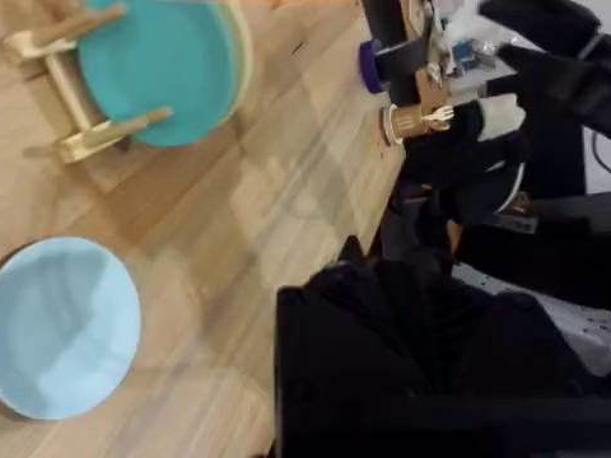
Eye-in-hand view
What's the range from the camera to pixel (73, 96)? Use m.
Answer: 0.306 meters
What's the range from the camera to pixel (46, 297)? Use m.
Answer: 0.278 meters
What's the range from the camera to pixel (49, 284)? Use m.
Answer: 0.280 meters
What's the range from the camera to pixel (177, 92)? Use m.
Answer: 0.305 meters
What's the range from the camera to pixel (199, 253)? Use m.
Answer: 0.417 meters
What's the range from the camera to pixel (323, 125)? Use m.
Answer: 0.690 meters
